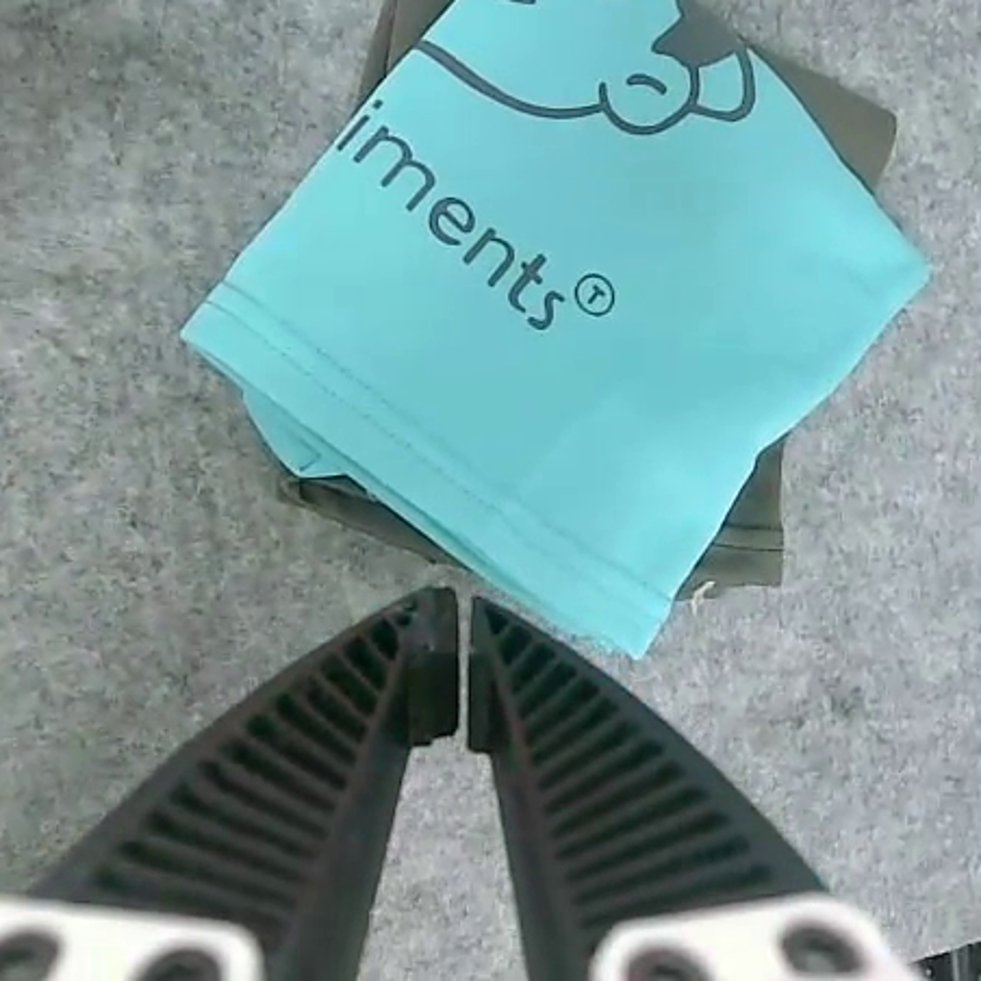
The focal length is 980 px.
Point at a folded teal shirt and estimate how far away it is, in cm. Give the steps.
Location: (574, 265)
Edges: (354, 115), (762, 448)
Apparent size = sqrt((762 - 354)^2 + (448 - 115)^2) = 527 px
Physical size ≈ 13.8 cm
Distance = focal length * physical size / apparent size = 980 * 13.8 / 527 = 25.7 cm
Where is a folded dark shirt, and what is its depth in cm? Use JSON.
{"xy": [823, 122], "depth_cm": 29.7}
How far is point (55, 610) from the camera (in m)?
0.27
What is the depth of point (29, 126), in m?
0.26
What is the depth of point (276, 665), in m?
0.29
